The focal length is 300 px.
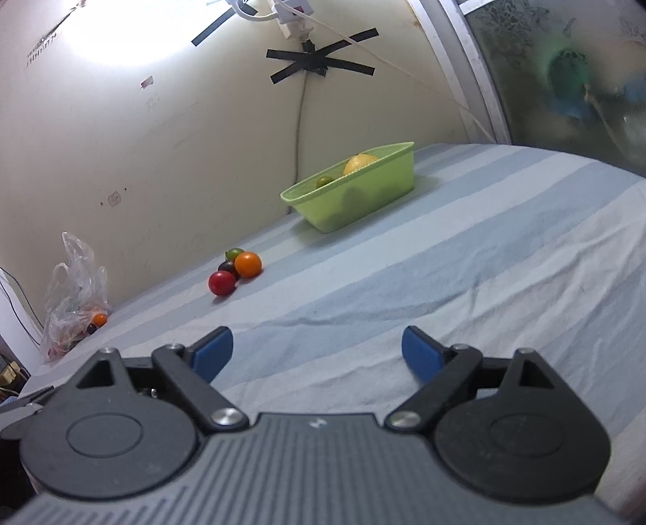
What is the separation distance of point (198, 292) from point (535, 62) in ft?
2.13

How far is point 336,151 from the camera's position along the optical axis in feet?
1.86

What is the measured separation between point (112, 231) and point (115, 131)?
0.752ft

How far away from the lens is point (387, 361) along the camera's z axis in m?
0.15

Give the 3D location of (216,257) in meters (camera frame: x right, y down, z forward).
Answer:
(-0.194, -0.006, 0.557)

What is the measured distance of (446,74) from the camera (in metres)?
0.51

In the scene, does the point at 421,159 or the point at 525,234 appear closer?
the point at 525,234

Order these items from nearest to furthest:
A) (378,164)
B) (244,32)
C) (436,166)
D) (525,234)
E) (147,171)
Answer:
(525,234) → (378,164) → (436,166) → (244,32) → (147,171)

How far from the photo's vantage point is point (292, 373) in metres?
0.18

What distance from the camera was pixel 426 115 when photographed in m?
0.55

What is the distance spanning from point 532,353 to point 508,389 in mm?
26

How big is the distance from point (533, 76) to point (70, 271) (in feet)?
3.36

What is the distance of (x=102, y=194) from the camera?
1.785 feet

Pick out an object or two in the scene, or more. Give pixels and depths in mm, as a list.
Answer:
- yellow fruit (359, 164): 352 mm
- green tub (363, 198): 340 mm
- striped bed sheet (484, 250): 188 mm

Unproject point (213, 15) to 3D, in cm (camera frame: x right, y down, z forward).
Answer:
(-20.8, -49.7, 42.9)

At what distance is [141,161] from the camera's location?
0.53m

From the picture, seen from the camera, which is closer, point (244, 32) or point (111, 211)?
point (244, 32)

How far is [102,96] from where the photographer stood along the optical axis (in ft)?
1.51
